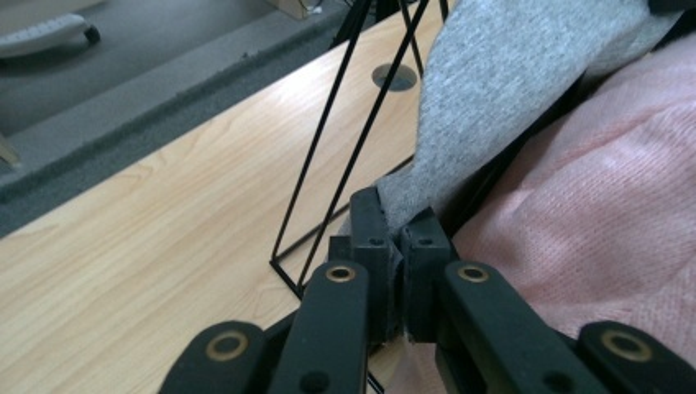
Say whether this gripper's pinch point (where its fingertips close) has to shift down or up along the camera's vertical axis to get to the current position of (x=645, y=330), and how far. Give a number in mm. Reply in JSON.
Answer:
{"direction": "down", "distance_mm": 25}

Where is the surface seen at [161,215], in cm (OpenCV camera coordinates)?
(-15.1, 1.5, 28.6)

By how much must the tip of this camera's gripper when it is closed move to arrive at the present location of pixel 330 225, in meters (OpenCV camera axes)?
(-0.024, 0.015, 0.169)

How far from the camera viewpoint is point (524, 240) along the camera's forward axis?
109 mm

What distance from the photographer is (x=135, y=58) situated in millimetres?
1359

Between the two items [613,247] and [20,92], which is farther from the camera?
[20,92]

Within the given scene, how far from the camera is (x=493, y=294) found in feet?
0.208

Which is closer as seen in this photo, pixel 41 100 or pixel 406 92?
pixel 406 92

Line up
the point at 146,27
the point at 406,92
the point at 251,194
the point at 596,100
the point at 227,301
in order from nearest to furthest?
the point at 596,100
the point at 227,301
the point at 251,194
the point at 406,92
the point at 146,27

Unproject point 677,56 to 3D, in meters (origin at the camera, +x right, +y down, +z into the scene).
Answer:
(0.097, -0.041, 0.105)

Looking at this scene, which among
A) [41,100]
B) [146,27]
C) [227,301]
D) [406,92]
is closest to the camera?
[227,301]

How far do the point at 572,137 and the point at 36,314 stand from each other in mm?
327

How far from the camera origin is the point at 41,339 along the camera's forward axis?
0.233 metres

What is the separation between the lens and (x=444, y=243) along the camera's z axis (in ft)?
0.259

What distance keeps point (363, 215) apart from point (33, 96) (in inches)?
64.04

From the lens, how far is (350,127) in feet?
1.126

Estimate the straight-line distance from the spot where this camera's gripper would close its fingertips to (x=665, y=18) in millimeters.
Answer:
119

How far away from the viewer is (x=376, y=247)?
0.078 m

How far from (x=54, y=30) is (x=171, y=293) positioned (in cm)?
155.4

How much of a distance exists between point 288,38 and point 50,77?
88.2cm

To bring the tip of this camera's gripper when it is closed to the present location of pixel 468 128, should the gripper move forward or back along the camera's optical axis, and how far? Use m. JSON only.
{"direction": "back", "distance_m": 0.028}

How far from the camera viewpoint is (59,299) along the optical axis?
248 millimetres

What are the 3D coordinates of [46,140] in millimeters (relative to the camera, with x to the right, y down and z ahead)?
(-957, -180, 1120)

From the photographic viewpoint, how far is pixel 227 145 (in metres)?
0.330

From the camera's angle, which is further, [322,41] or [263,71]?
[322,41]

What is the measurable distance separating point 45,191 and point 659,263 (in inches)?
52.25

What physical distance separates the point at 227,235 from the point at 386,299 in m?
0.223
